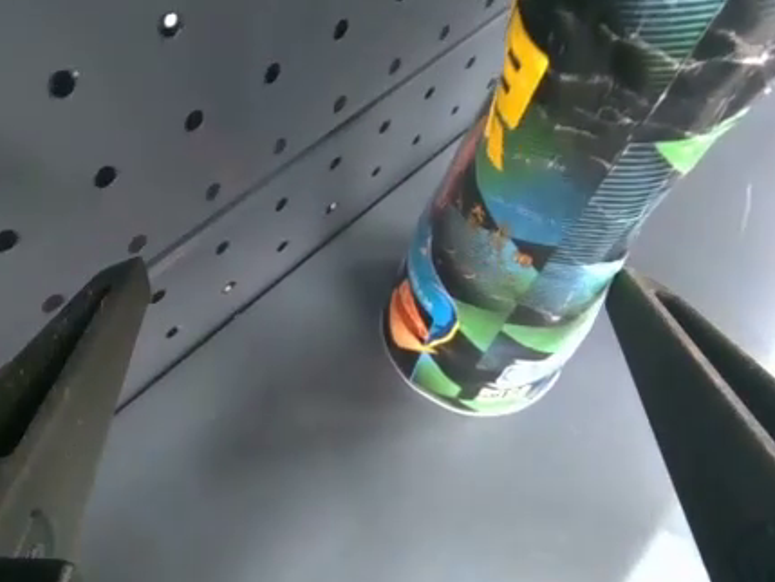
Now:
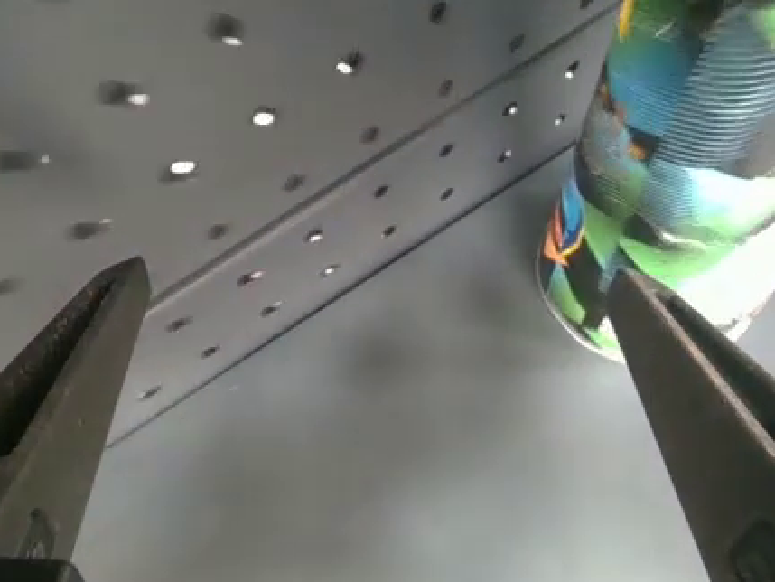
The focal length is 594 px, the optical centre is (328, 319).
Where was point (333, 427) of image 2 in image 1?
[193, 501]
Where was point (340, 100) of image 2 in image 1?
[182, 158]
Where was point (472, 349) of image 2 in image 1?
[323, 398]
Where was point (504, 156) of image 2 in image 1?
[330, 208]
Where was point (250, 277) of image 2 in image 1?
hidden
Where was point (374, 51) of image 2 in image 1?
[215, 110]
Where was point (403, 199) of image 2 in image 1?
[242, 255]
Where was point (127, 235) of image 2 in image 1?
out of view
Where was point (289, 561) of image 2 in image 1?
out of view
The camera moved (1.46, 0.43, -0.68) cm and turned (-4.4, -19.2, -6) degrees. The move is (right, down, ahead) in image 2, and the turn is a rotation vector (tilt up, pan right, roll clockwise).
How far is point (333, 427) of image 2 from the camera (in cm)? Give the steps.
Match in image 1: (193, 501)
Lens distortion: small
Corrected for the turn = (193, 501) rotated by (4.4, 19.2, 6) degrees = (380, 444)
Shift in x = 380 − 333 = 47 px
Pixels from centre = 380 − 328 = 52 px
Depth = (focal length × move right − pixels from centre × move ahead) / shift = (594 × 1.46 − 52 × (-0.68)) / 47 = (867.24 − (-35.36)) / 47 = 902.6 / 47 = 19.2 cm
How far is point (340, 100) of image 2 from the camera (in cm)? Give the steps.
Match in image 1: (182, 158)
Lens distortion: small
Corrected for the turn = (182, 158) rotated by (4.4, 19.2, 6) degrees = (403, 107)
Shift in x = 403 − 340 = 63 px
Pixels from centre = 403 − 328 = 75 px
Depth = (focal length × move right − pixels from centre × move ahead) / shift = (594 × 1.46 − 75 × (-0.68)) / 63 = (867.24 − (-51)) / 63 = 918.24 / 63 = 14.6 cm
